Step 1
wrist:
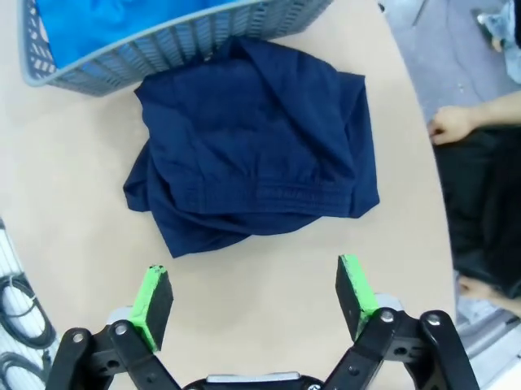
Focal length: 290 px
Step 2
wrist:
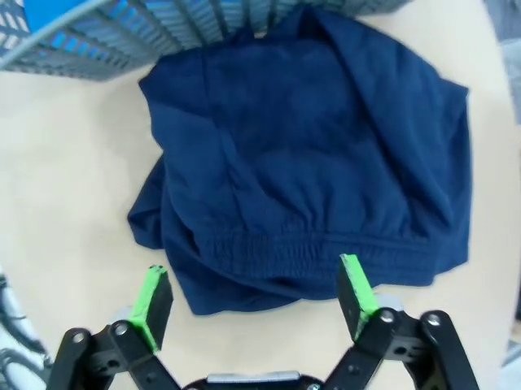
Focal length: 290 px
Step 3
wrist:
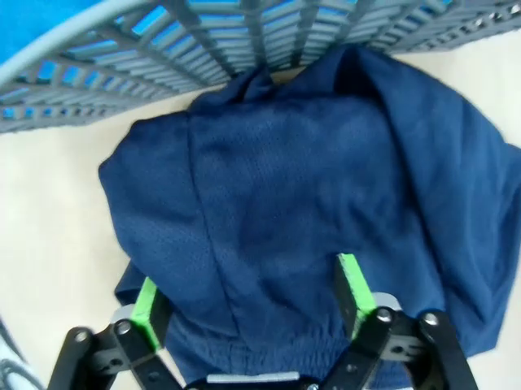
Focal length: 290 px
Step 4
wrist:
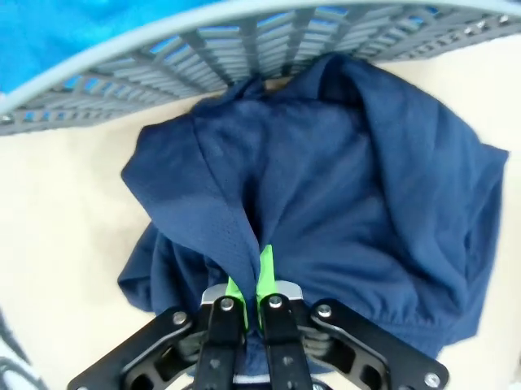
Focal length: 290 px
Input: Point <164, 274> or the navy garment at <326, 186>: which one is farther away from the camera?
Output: Point <164, 274>.
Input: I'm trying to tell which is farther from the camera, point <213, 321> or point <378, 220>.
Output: Point <378, 220>.
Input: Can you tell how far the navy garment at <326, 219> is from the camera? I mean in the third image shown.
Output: 12.6 centimetres.
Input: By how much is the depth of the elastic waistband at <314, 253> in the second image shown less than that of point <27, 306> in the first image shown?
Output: 26.9 centimetres.
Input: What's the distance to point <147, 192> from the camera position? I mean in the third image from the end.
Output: 21.4 centimetres.
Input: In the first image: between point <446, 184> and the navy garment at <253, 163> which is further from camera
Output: Point <446, 184>.
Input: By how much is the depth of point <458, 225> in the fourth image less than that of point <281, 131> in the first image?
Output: 12.8 centimetres.
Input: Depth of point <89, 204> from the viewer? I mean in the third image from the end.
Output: 23.3 centimetres.
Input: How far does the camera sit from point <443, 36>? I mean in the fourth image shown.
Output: 9.9 centimetres.
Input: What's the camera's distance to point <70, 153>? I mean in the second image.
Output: 22.3 centimetres.
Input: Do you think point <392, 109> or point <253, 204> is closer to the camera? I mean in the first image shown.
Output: Point <253, 204>.
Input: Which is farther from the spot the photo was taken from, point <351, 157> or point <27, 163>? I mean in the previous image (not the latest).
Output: Point <27, 163>.
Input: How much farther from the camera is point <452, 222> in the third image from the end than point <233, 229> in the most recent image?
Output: 7.6 centimetres.
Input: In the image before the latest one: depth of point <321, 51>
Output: 12.6 centimetres.
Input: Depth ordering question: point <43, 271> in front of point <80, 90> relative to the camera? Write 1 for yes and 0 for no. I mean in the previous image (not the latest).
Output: 0
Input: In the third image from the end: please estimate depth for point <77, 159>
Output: 22.4 centimetres.
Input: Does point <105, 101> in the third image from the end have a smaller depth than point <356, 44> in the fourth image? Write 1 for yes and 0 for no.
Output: 0
